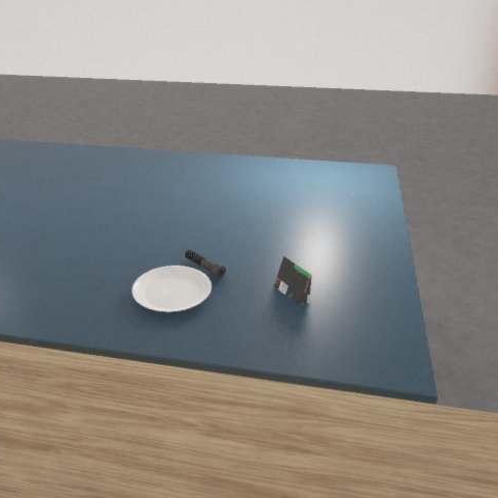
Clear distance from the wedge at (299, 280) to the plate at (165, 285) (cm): 12.7
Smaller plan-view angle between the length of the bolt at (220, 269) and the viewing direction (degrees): 46
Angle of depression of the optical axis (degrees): 31
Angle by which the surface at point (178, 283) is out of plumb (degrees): 90
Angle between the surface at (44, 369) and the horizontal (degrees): 90
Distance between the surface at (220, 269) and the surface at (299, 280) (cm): 16.5
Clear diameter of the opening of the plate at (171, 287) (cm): 14.9
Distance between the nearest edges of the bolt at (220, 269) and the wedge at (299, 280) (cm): 10.3
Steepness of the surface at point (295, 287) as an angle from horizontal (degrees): 71
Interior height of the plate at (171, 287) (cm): 1.3
